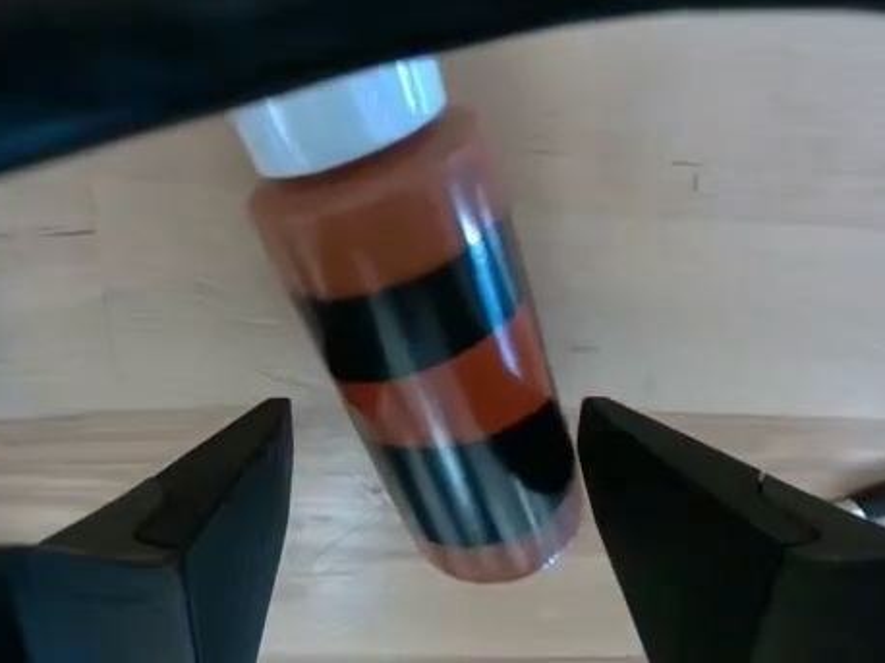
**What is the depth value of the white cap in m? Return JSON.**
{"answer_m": 0.079}

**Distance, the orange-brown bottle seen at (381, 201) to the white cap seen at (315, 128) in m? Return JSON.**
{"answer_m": 0.013}

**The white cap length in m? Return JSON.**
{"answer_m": 0.027}

